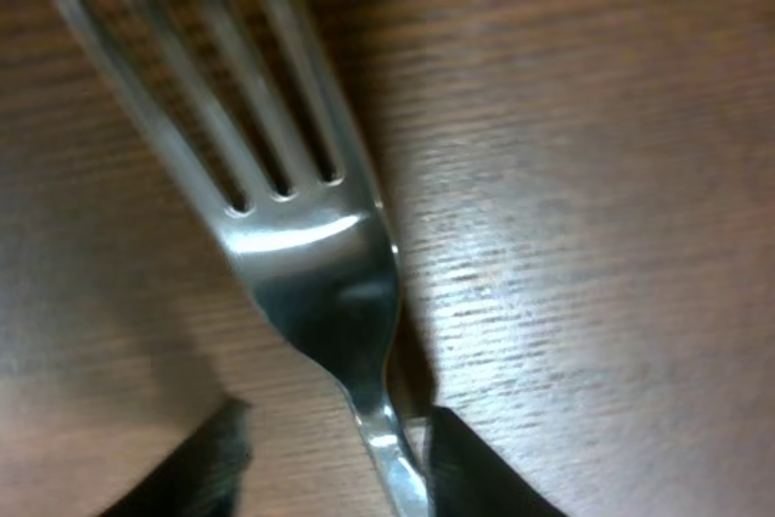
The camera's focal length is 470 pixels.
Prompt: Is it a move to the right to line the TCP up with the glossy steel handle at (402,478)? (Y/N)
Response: Y

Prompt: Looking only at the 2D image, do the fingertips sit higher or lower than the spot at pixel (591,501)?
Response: higher

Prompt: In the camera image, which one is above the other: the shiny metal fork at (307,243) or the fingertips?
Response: the shiny metal fork at (307,243)

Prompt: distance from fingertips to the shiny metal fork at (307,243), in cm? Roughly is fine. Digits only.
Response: 4

